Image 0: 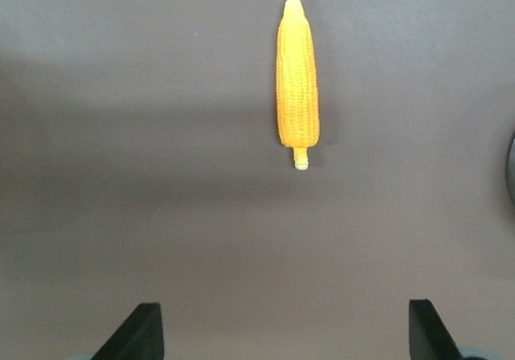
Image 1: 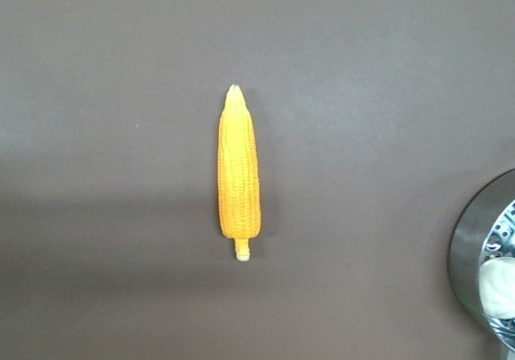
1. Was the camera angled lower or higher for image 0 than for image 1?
Lower.
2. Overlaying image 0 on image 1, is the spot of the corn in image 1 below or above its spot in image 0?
Below.
